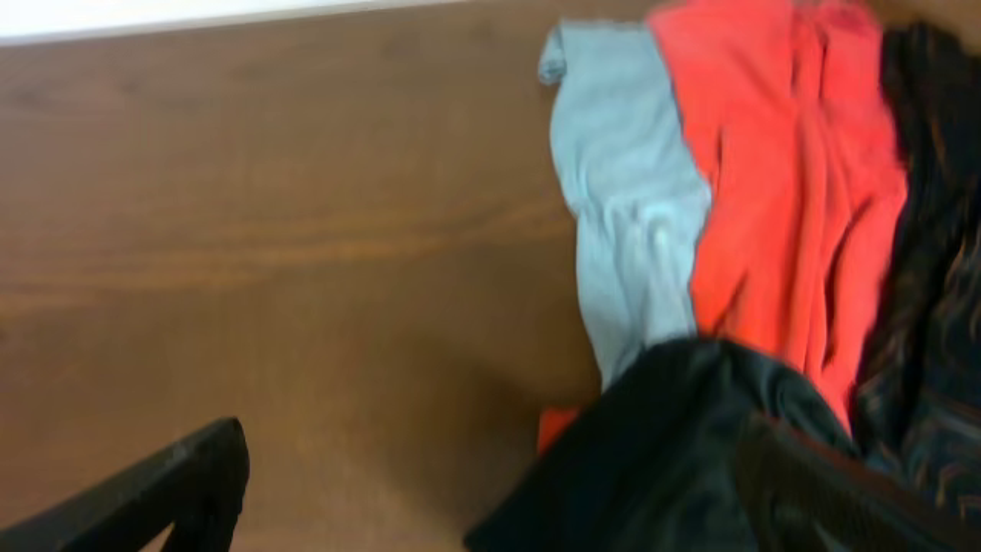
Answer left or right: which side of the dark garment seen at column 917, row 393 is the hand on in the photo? Left.
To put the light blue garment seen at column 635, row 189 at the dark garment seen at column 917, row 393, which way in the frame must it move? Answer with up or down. Down.
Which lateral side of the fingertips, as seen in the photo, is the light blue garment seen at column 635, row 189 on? Right.
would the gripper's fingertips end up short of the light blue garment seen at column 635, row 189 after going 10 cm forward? Yes.
